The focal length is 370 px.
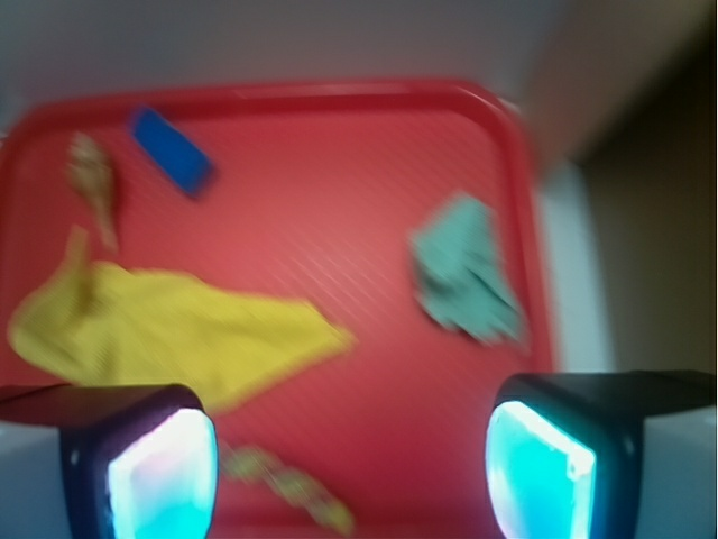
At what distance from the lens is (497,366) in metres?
0.24

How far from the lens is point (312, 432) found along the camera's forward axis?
0.765 feet

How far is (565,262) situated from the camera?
24.9cm

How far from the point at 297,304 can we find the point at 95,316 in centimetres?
13.0

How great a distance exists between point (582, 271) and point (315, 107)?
221mm

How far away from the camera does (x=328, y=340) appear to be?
0.788ft

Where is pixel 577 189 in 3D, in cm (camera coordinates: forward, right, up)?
(25.6, 16.9, 6.1)

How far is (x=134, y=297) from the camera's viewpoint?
0.23 metres

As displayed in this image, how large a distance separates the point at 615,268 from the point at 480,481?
0.16 metres

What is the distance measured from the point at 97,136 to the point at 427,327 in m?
0.29

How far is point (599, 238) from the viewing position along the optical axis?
24.6cm

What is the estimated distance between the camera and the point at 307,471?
0.23m

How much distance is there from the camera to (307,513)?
0.728ft

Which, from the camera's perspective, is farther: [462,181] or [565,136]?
[462,181]

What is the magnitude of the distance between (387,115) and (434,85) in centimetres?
4.0

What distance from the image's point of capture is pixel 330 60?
0.25 meters

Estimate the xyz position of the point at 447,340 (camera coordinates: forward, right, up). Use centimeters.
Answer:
(24.0, 6.9, -4.3)

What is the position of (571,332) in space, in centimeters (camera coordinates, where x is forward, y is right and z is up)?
(24.1, 15.4, -3.9)

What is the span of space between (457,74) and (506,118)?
0.156ft
